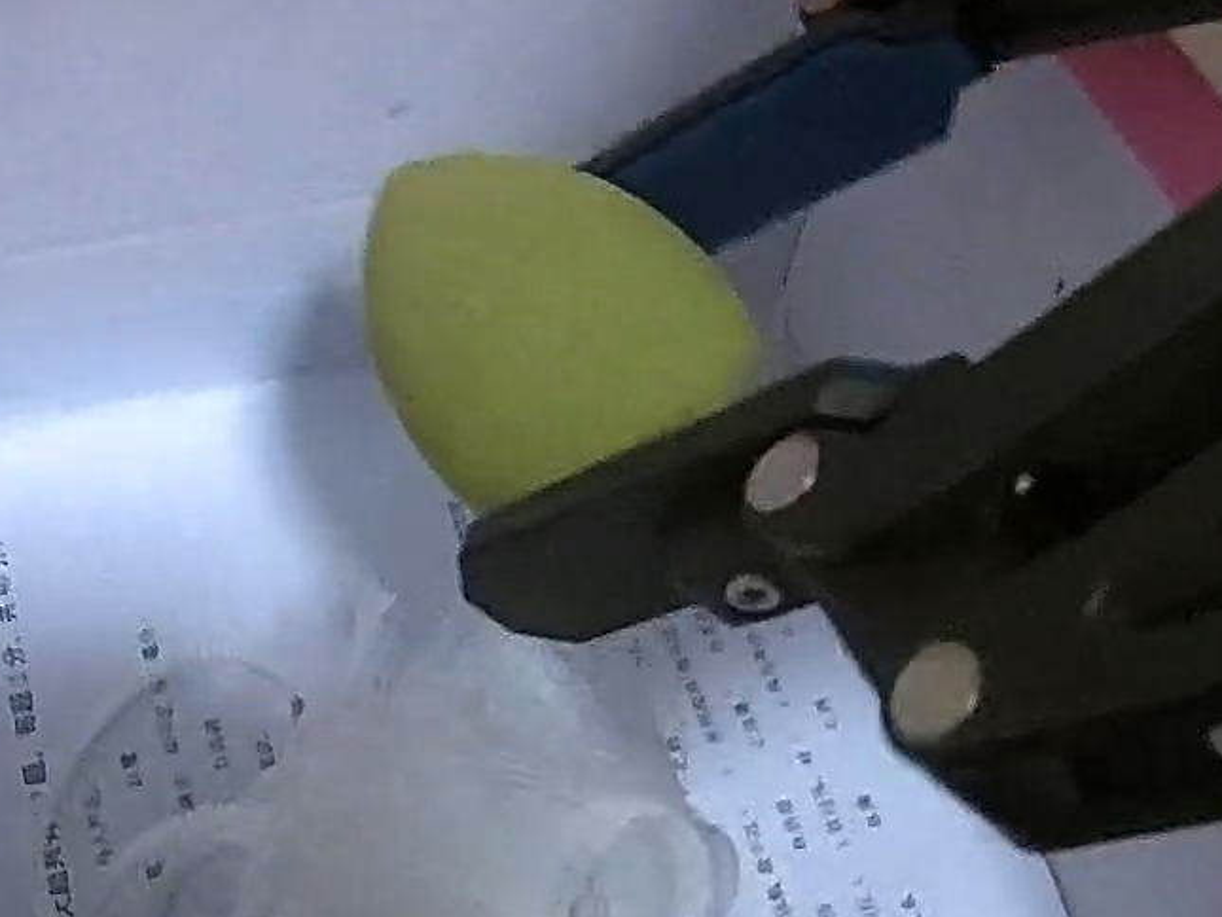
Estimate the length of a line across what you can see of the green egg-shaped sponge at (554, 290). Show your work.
Real span ≈ 3.7 cm
Opposite edges: (378, 371), (680, 233)
Span in the image = √((680 − 378)² + (371 − 233)²) = 332 px
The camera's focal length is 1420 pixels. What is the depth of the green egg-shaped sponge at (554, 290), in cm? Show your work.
Distance = focal length × real span ÷ span in the image = 1420 × 3.7 ÷ 332 = 15.8 cm
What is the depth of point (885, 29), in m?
0.138
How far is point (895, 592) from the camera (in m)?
0.102
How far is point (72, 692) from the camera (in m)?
0.205
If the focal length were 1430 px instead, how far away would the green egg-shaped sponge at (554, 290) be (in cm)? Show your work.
Distance = focal length × real span ÷ span in the image = 1430 × 3.7 ÷ 332 = 15.9 cm
